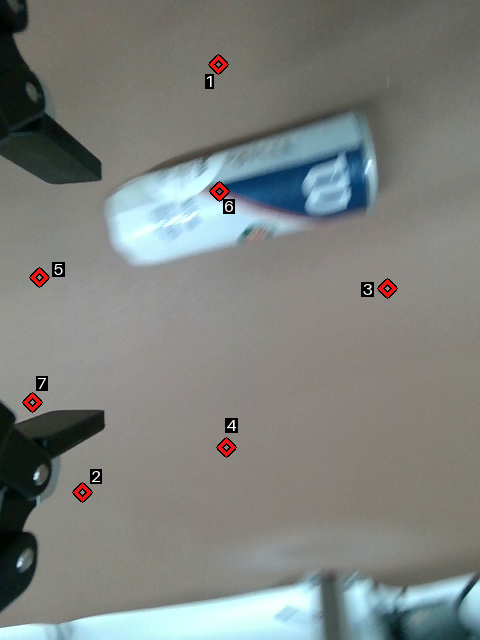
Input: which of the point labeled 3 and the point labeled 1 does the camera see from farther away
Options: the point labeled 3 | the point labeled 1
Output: the point labeled 3
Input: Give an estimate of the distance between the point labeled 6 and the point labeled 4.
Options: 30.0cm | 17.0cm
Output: 30.0cm
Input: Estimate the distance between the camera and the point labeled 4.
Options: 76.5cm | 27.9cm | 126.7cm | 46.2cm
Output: 46.2cm
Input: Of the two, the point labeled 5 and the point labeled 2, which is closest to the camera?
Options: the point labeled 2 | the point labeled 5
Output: the point labeled 5
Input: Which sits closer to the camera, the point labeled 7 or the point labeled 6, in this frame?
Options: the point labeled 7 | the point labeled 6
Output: the point labeled 6
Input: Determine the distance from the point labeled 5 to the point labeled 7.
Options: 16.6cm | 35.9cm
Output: 16.6cm
